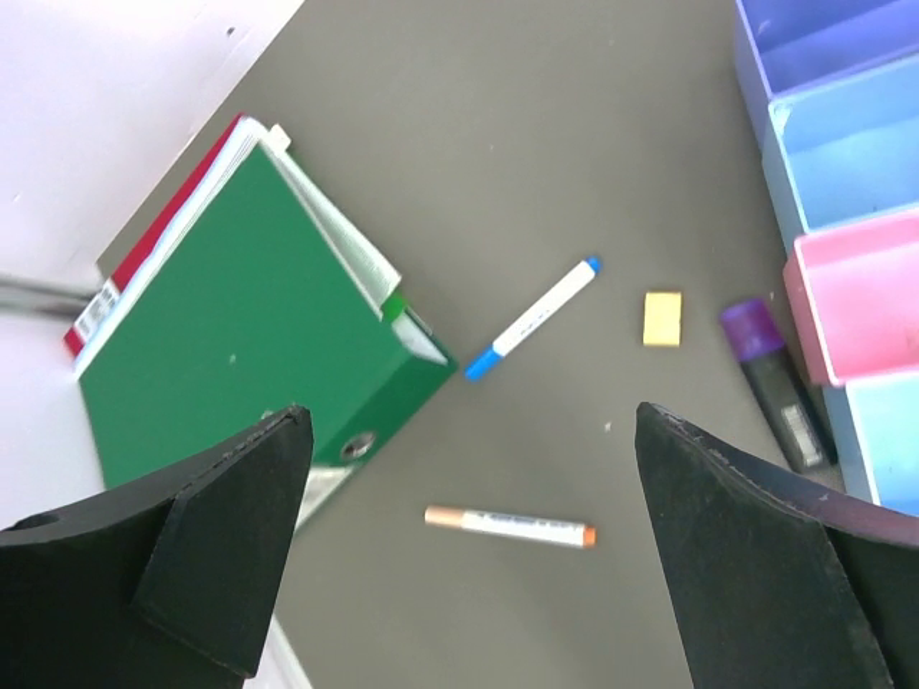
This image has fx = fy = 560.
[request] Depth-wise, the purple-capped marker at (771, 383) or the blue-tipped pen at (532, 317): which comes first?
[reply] The purple-capped marker
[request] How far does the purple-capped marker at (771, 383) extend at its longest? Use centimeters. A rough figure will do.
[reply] 10 cm
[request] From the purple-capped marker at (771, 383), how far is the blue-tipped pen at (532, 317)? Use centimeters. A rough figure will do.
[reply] 16 cm
